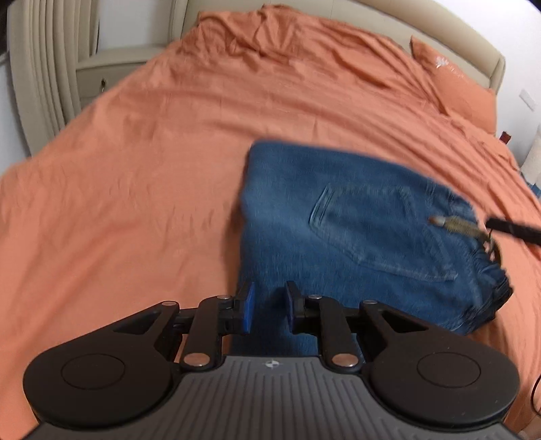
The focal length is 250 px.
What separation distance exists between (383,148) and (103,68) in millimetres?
1106

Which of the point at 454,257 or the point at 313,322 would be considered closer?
the point at 313,322

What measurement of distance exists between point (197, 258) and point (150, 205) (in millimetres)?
73

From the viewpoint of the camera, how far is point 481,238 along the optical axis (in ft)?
0.755

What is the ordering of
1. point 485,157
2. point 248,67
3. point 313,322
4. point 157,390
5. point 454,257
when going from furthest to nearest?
1. point 485,157
2. point 248,67
3. point 454,257
4. point 313,322
5. point 157,390

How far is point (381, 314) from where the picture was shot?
0.088m

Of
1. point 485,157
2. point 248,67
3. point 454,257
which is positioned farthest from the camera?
point 485,157

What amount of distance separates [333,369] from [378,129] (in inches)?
18.91

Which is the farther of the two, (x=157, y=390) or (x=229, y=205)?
(x=229, y=205)

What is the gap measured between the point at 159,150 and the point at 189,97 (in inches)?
6.07

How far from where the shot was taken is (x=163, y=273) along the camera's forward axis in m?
0.181

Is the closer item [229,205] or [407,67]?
[229,205]

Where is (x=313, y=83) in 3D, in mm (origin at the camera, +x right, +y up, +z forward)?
(101, 353, 550)

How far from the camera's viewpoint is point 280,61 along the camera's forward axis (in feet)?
2.033

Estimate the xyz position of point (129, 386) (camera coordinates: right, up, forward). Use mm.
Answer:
(-34, -38, 44)

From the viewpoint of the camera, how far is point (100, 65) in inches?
28.53

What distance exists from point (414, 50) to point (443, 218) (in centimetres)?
116.0

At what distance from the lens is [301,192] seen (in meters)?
0.242

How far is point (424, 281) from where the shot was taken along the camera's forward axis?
0.189 meters

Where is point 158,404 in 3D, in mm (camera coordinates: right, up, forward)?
(-25, -40, 42)

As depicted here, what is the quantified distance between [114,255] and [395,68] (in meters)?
1.001

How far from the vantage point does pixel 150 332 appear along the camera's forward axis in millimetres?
69

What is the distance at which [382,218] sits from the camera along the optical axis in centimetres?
22.7
